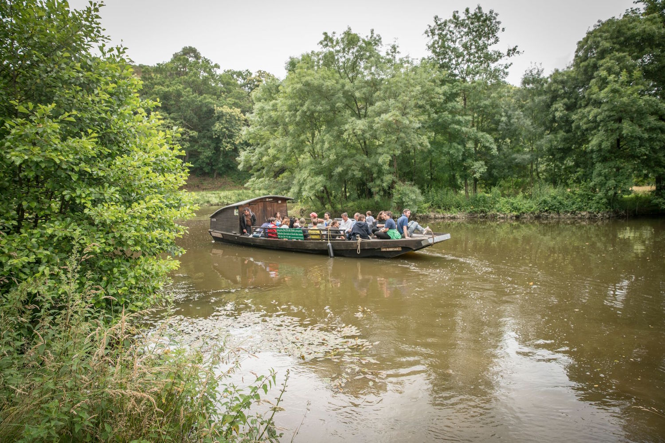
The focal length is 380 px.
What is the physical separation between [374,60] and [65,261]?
21.8 m

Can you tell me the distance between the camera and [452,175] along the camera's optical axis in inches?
1146

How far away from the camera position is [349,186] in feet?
95.2

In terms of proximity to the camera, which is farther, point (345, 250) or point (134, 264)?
point (345, 250)

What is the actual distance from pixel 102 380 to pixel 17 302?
62.3 inches

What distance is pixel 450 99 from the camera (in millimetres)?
26703

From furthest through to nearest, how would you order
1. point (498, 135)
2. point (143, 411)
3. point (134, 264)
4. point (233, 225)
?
point (498, 135) > point (233, 225) > point (134, 264) > point (143, 411)

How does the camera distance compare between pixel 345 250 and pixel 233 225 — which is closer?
pixel 345 250

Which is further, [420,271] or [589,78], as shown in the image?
[589,78]

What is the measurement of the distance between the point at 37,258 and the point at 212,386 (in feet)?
10.6

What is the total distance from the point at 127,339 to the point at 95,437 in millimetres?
2742

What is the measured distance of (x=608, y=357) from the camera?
588 cm

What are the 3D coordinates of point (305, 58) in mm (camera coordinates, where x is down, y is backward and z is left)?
(-10413, -24094, 1710)

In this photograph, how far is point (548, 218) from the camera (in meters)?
23.7

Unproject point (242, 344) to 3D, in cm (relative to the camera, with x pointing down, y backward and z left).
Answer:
(217, -668, 159)

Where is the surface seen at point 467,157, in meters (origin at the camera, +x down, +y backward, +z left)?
(-4.66, -27.47, -9.78)

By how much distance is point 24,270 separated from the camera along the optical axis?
446 centimetres

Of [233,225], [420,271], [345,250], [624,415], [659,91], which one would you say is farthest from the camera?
[659,91]

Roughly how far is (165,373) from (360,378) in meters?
3.01

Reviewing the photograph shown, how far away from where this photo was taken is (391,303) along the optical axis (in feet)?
29.0

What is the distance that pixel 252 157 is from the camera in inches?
1087

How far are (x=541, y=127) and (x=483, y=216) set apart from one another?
23.5 ft

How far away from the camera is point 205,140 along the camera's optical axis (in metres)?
53.2
